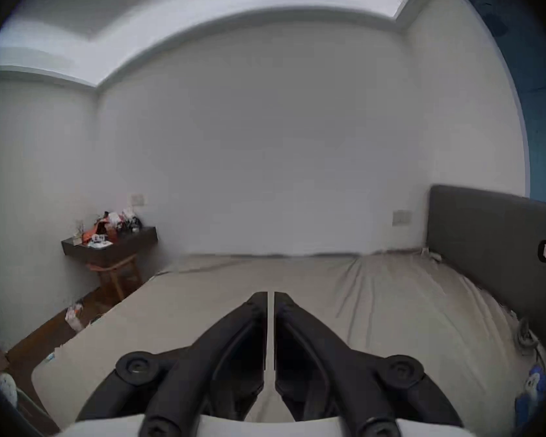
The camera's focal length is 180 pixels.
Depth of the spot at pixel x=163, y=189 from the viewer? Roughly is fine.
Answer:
about 1.33 m
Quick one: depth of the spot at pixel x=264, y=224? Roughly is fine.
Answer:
about 1.30 m
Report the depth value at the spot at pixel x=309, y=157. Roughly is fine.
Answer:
about 1.17 m
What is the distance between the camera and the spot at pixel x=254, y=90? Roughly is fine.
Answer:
about 1.10 m
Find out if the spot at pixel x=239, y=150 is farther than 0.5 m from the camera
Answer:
yes
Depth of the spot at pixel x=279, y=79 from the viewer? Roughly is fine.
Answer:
about 1.07 m
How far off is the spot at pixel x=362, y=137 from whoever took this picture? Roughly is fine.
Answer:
about 1.09 m
